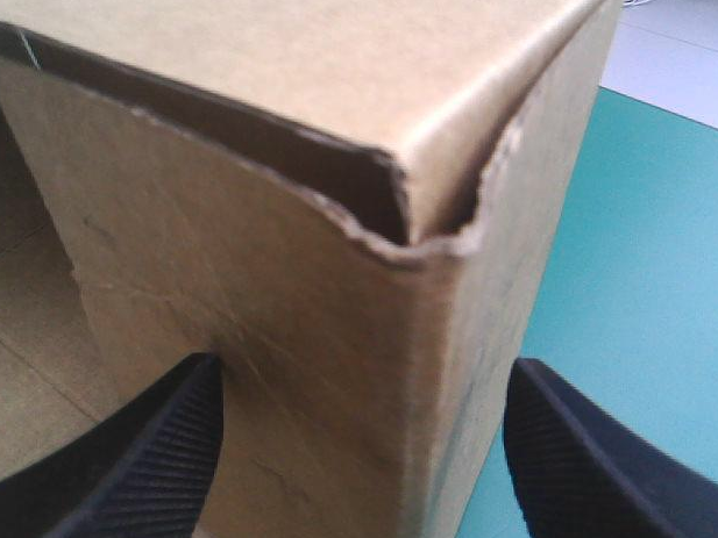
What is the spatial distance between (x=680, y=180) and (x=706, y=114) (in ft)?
0.264

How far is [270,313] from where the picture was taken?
0.100 metres

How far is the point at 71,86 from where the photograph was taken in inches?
3.84

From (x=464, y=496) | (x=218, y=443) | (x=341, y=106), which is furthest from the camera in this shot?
(x=464, y=496)

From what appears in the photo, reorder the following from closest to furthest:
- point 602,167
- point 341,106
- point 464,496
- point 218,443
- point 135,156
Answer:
point 341,106
point 135,156
point 218,443
point 464,496
point 602,167

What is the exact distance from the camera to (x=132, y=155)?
9.8 centimetres

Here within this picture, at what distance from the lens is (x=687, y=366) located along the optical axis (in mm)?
256

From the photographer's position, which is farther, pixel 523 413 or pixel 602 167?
pixel 602 167

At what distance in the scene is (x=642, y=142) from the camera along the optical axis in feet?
1.174

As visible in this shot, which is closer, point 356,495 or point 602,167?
point 356,495

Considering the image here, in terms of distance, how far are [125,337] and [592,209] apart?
0.261m

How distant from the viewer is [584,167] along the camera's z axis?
0.347 meters

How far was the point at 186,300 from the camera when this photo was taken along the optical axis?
11.8 cm

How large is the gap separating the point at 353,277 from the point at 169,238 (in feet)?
0.144

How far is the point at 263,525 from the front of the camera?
6.84 inches

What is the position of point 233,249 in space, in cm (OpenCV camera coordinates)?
(-2.1, -0.3, 9.6)

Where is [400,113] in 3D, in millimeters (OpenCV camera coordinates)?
(6, -21, 75)

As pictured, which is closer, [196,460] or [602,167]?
[196,460]

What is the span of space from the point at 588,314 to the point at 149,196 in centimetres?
23.1

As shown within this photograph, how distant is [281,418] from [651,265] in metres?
0.240

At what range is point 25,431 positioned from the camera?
25.2cm

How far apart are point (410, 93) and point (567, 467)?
0.063 metres

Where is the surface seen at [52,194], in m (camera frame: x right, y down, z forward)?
(-0.069, -0.017, 0.130)
